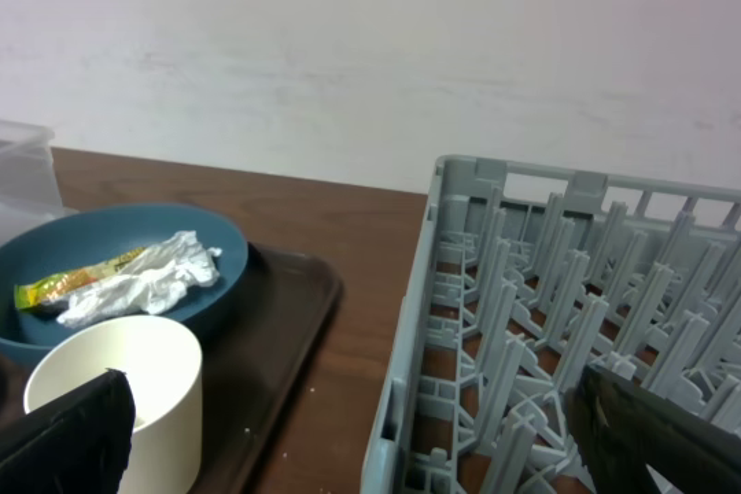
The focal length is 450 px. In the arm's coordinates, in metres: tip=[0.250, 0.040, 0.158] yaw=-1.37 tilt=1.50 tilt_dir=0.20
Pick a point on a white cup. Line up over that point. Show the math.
White cup: pixel (143, 345)
Where the gripper would land: below the image
Gap right in the image ≈ -0.106 m
Gap up in the image ≈ 0.113 m
Image right, in the arm's axes = (cos(yaw), sin(yaw)) = (cos(-1.37), sin(-1.37)) = (0.199, -0.980)
Image up, in the arm's axes = (-sin(yaw), cos(yaw)) = (0.980, 0.199)
Move = gap right × image right + gap up × image up = -0.106 × (0.199, -0.980) + 0.113 × (0.980, 0.199) = (0.090, 0.126) m
Goal = tip + move = (0.250, 0.040) + (0.090, 0.126) = (0.340, 0.166) m
Distance to move = √(0.090² + 0.126²) = 0.155 m
Lined up before moving (within 0.02 m)? 0.155 ≥ 0.02, so no
